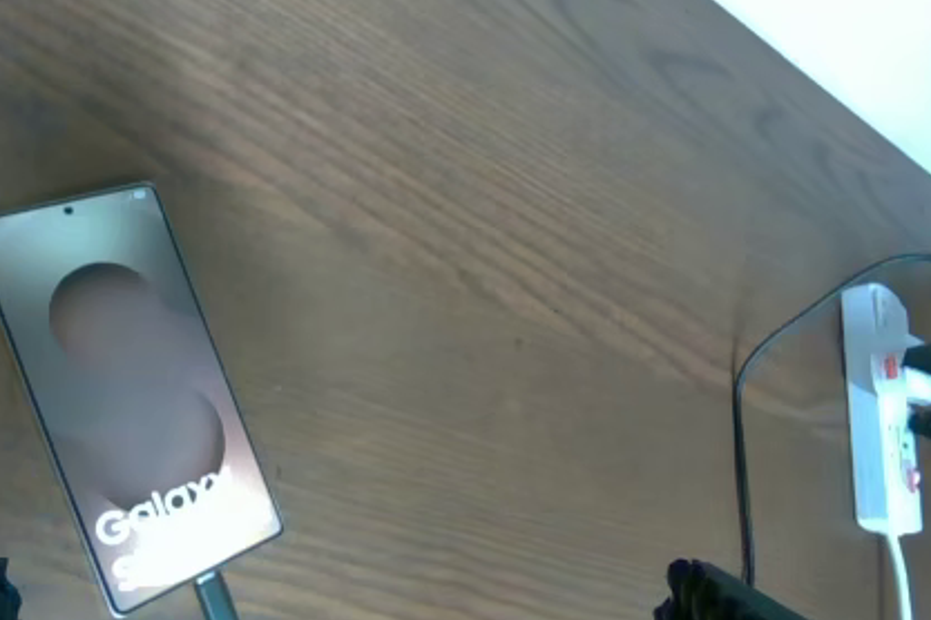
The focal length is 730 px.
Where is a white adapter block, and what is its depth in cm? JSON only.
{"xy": [885, 386], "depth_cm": 58.0}
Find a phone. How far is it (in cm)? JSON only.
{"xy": [81, 264], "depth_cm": 28.8}
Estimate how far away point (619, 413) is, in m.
0.45
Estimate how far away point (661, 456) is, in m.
0.46
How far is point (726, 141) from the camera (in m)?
0.58
